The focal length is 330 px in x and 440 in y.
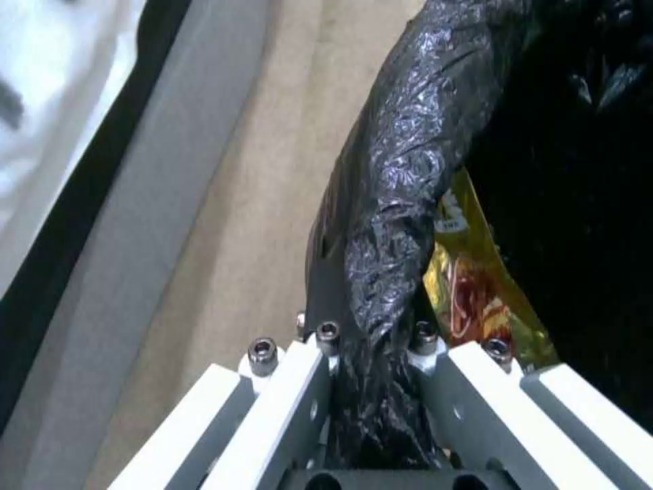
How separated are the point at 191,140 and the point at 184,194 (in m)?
0.069

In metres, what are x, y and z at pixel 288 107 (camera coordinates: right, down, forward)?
(-0.082, -0.218, 0.689)

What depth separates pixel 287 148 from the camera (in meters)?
0.647

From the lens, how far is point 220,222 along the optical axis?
599mm

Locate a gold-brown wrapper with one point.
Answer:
[476, 299]

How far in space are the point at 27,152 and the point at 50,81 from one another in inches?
1.78

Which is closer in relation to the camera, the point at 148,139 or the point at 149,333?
the point at 148,139

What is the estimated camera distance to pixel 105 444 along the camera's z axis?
1.548 ft

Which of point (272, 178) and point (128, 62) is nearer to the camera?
point (128, 62)

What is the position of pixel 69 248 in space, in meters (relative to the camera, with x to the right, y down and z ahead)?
(-0.268, 0.000, 0.342)

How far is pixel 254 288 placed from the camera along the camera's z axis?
539 mm

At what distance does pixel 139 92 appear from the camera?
0.425m

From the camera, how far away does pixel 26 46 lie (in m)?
0.239

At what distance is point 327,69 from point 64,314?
573 millimetres

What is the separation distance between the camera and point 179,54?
1.632 feet

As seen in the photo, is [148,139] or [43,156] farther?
[148,139]

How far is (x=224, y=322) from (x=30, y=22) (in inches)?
13.99

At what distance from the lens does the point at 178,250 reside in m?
0.572
